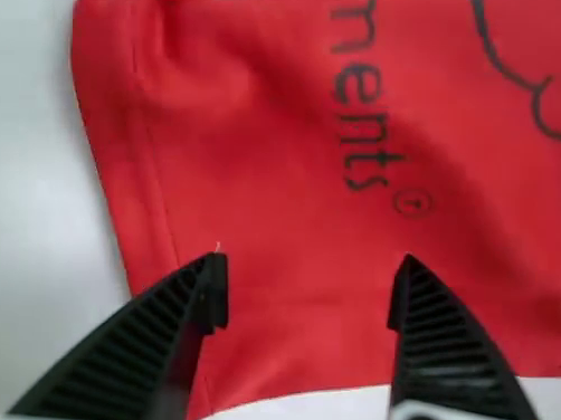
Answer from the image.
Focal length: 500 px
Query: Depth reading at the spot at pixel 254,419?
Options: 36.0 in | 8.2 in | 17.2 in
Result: 8.2 in
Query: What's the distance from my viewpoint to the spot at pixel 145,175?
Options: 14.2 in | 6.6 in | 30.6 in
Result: 6.6 in
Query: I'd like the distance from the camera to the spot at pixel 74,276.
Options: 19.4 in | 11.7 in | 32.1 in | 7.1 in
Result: 7.1 in
